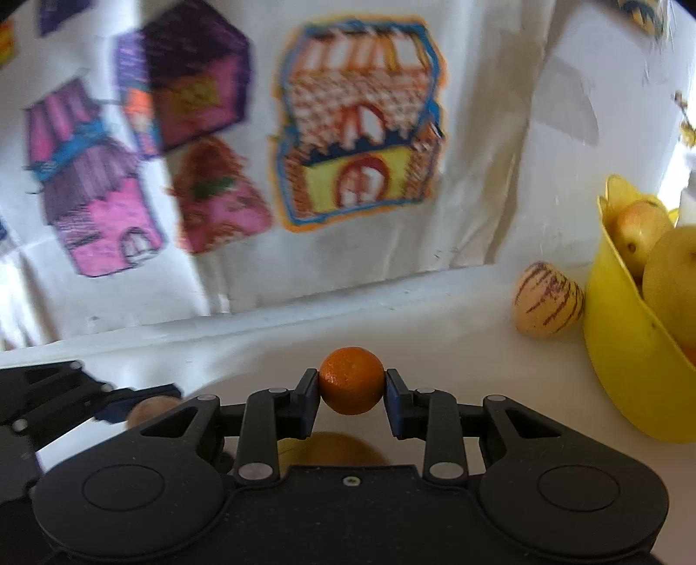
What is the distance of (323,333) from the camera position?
0.216 meters

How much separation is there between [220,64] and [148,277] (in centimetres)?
12.0

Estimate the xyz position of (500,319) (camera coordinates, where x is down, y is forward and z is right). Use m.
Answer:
(0.014, 0.220, 0.109)

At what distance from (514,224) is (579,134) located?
0.083 metres

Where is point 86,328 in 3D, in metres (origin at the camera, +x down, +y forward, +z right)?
(0.019, 0.164, -0.177)

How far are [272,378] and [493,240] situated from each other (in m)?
0.175

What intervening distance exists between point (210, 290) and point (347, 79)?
0.431 feet

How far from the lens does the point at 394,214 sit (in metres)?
0.172

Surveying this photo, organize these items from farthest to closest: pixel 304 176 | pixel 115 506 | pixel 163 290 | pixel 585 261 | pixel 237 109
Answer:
1. pixel 585 261
2. pixel 163 290
3. pixel 304 176
4. pixel 237 109
5. pixel 115 506

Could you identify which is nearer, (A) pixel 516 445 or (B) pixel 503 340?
(A) pixel 516 445

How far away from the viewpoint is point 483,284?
23.4cm

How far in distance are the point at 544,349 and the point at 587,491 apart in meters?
0.183

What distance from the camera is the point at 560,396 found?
17.7 cm

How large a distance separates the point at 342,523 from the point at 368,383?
0.071 m

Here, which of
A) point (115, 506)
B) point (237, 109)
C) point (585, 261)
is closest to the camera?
point (115, 506)

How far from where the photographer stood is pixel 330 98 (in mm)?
120

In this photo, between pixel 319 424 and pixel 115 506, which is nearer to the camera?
pixel 115 506

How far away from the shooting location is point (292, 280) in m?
0.186

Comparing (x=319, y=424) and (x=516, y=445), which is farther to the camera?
(x=319, y=424)

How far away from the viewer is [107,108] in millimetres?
91

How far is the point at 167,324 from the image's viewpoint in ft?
0.641

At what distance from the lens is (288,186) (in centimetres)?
14.5

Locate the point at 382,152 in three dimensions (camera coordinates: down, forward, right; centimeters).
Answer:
(-7.0, 14.4, 1.5)
